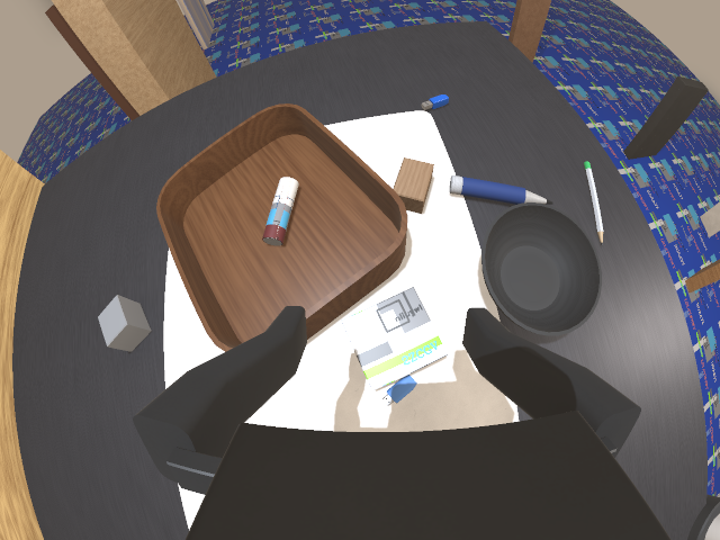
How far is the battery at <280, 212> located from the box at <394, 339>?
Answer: 6.3 in
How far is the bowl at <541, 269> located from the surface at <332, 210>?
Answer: 8.5 in
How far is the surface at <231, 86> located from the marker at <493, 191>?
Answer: 17.2 in
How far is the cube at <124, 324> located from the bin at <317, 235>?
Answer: 8.9 in
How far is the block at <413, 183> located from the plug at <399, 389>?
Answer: 7.3 in
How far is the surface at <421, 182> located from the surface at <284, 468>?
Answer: 11.0 in
